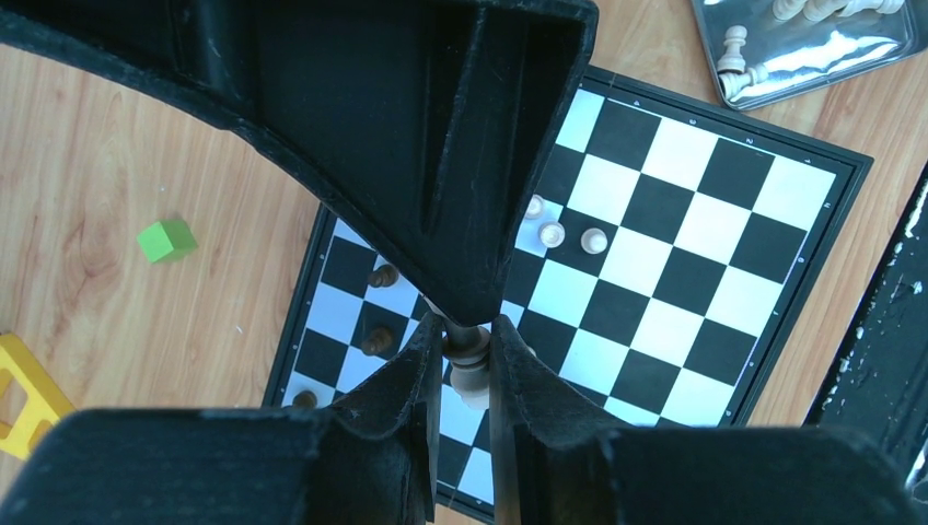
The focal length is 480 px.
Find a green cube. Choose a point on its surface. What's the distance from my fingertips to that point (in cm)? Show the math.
Where the fingertips would meet: pixel (468, 322), depth ≈ 14.9 cm
Green cube: pixel (167, 240), depth ≈ 34.6 cm
Ahead = object depth - fingertip depth = 34.6 - 14.9 = 19.7 cm
Right of the fingertips ≈ -22.3 cm
Down from the fingertips ≈ -3.7 cm
Distance = √(ahead² + right² + down²) = √(19.7² + (-22.3)² + (-3.7)²) = 30.0 cm
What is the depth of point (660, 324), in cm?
30.3
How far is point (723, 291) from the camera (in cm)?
29.5
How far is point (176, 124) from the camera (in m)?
0.361
